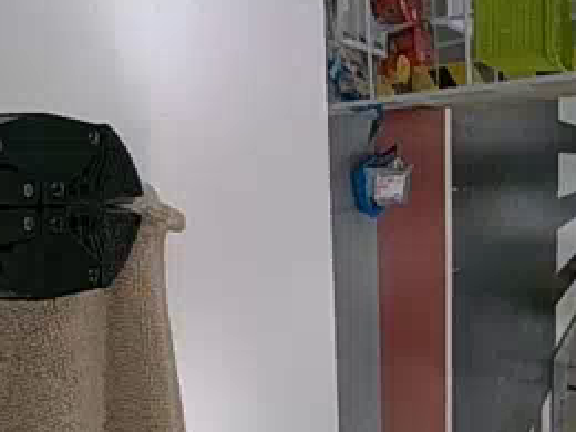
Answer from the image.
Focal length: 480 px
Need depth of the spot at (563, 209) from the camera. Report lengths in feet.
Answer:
19.8
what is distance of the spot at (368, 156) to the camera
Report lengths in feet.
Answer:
6.8
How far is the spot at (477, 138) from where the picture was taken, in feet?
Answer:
10.9
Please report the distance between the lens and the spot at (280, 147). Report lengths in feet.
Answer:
1.2
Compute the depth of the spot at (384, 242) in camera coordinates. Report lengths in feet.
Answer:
7.4
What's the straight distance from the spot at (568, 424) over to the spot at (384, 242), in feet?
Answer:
19.1
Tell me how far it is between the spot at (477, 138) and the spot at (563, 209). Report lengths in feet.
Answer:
11.6
